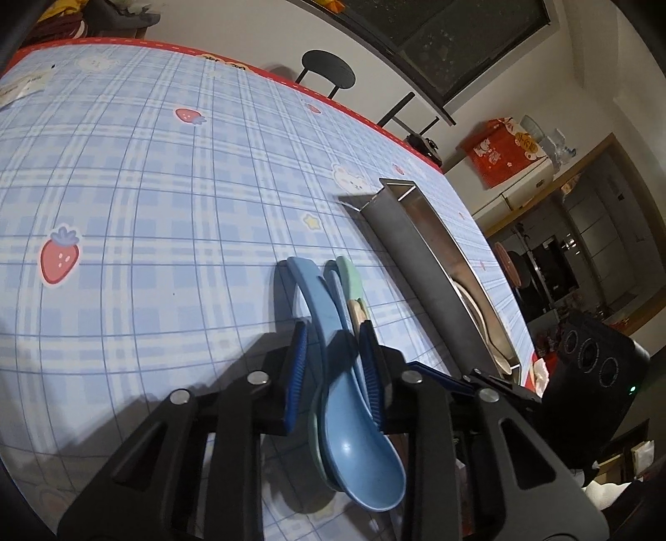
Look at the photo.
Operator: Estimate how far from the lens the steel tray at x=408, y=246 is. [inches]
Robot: 9.0 in
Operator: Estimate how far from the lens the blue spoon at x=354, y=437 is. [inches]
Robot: 3.8 in
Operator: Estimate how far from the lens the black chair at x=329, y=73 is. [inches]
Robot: 32.5 in
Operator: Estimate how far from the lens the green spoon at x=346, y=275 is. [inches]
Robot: 6.5 in
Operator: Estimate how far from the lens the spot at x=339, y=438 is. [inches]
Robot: 3.7 in
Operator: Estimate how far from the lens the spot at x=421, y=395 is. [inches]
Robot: 2.7 in
